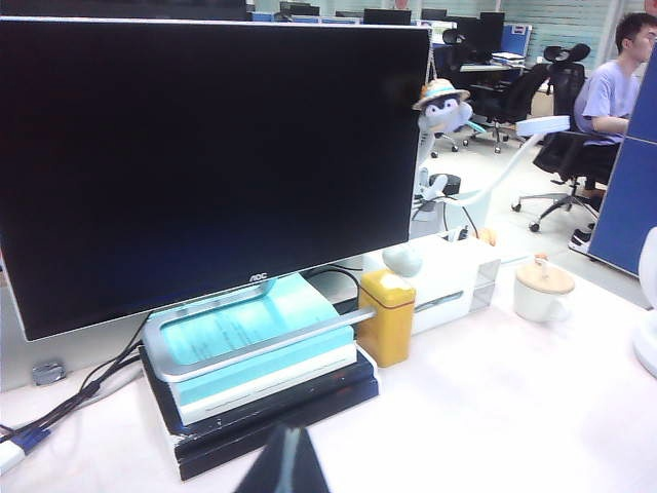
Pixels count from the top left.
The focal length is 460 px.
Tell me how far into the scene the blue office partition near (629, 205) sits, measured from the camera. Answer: 2.542 metres
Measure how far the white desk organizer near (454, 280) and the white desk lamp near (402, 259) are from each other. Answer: 0.120 metres
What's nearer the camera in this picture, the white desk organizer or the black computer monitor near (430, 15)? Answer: The white desk organizer
